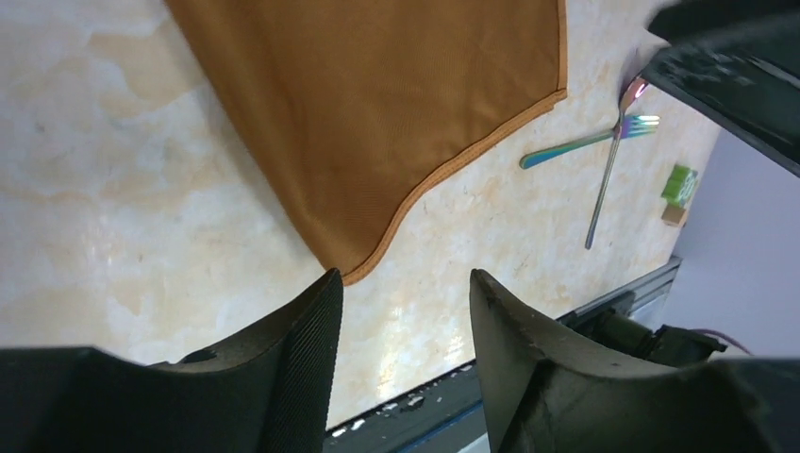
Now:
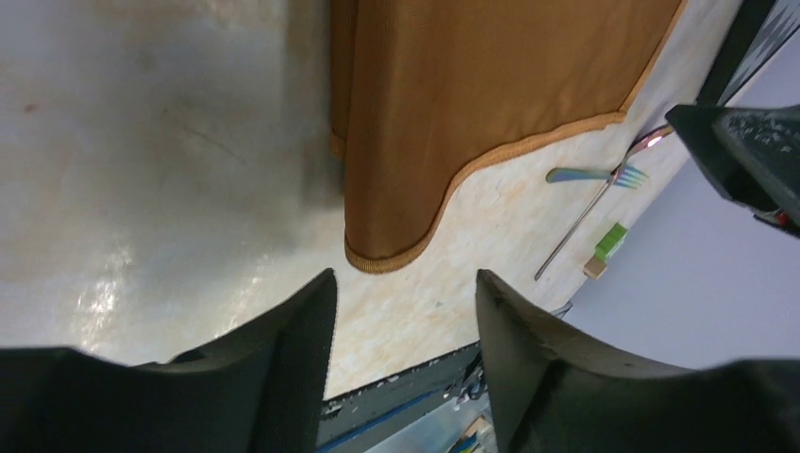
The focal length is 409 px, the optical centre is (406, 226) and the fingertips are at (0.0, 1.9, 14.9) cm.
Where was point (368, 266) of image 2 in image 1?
[344, 281]
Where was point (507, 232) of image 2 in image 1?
[509, 220]
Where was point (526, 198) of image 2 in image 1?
[510, 188]
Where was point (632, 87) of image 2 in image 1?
[557, 67]
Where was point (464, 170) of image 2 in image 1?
[412, 194]
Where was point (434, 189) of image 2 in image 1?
[381, 217]
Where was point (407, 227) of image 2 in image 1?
[360, 251]
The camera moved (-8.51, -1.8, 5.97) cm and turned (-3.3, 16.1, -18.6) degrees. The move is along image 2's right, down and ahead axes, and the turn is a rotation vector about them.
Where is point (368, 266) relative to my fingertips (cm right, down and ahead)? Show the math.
Match in image 1: (344, 281)
Lens distortion: small
With the camera's turn undone = (344, 281) rotated by (3.3, -16.1, 18.6) degrees = (208, 217)
Parallax in x = 208 − 368 = -160 px
Pixels from centre = 208 − 406 = -198 px
Depth = (focal length × move right − pixels from centre × move ahead) / parallax = (409 × (-8.51) − (-198) × 5.97) / (-160) = (-3480.59 − (-1182.06)) / (-160) = -2298.53 / (-160) = 14.4 cm
Right of the camera = (x − centre x) × depth / focal length = (368 − 406) × 14.4 / 409 = -1.3 cm
Down from the camera = (y − centre y) × depth / focal length = (266 − 226) × 14.4 / 409 = 1.4 cm
From the fingertips = (right, down, depth) − fingertips = (-1.3, 1.4, 14.4) − (0.0, 1.9, 14.9) = (-1.3, -0.5, -0.5) cm
Between the fingers? yes
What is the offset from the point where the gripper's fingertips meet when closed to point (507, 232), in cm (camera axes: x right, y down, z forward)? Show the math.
Match in image 1: (509, 220)
Lens distortion: small
With the camera's turn undone = (509, 220) rotated by (3.3, -16.1, 18.6) degrees = (394, 211)
Parallax in x = 394 − 507 = -113 px
Pixels from centre = 394 − 406 = -12 px
Depth = (focal length × move right − pixels from centre × move ahead) / parallax = (409 × (-8.51) − (-12) × 5.97) / (-113) = (-3480.59 − (-71.64)) / (-113) = -3408.95 / (-113) = 30.2 cm
Right of the camera = (x − centre x) × depth / focal length = (507 − 406) × 30.2 / 409 = 7.5 cm
Down from the camera = (y − centre y) × depth / focal length = (232 − 226) × 30.2 / 409 = 0.4 cm
From the fingertips = (right, down, depth) − fingertips = (7.5, 0.4, 30.2) − (0.0, 1.9, 14.9) = (7.5, -1.5, 15.3) cm
Between the fingers? no
